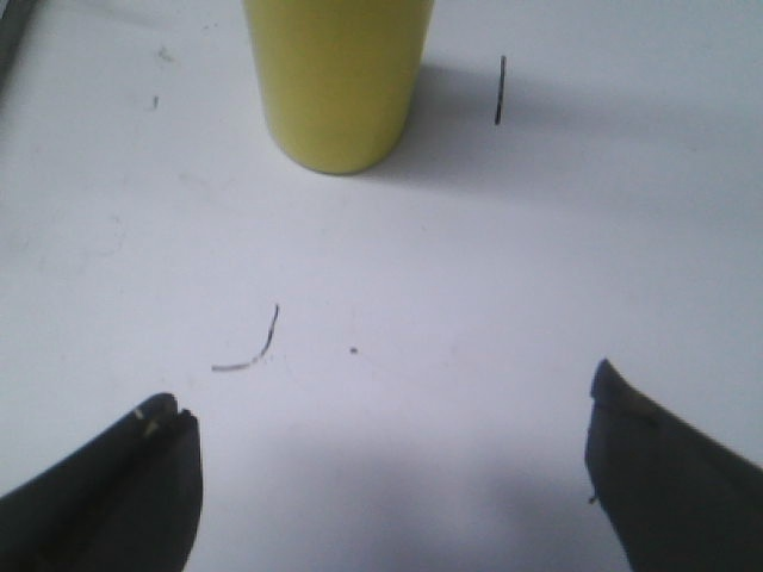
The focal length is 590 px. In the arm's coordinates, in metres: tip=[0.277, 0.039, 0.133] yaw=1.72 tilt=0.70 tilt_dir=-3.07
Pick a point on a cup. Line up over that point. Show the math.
Cup: at (337, 62)
Where the gripper would land: (373, 457)
Error right in the image ~ -0.012 m
Error up in the image ~ 0.115 m
Image right, in the arm's axes = (cos(yaw), sin(yaw)) = (cos(1.72), sin(1.72)) = (-0.149, 0.989)
Image up, in the arm's axes = (-sin(yaw), cos(yaw)) = (-0.989, -0.149)
Move = error right * image right + error up * image up = -0.012 * (-0.149, 0.989) + 0.115 * (-0.989, -0.149) = (-0.112, -0.029) m
Target = tip + move = (0.277, 0.039) + (-0.112, -0.029) = (0.165, 0.010) m
Length of the move = sqrt((-0.112)**2 + (-0.029)**2) = 0.116 m
Lined up before moving (within 0.02 m)? 0.116 >= 0.02, so no
